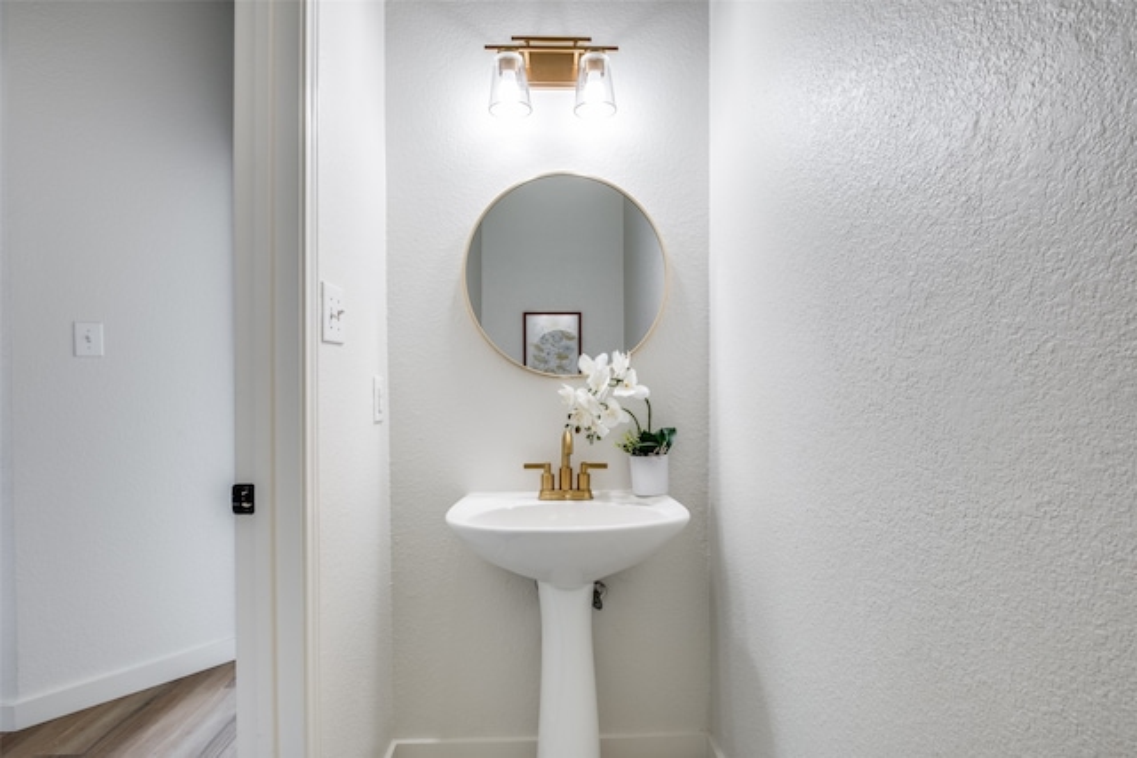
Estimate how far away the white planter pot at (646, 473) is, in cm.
171.8
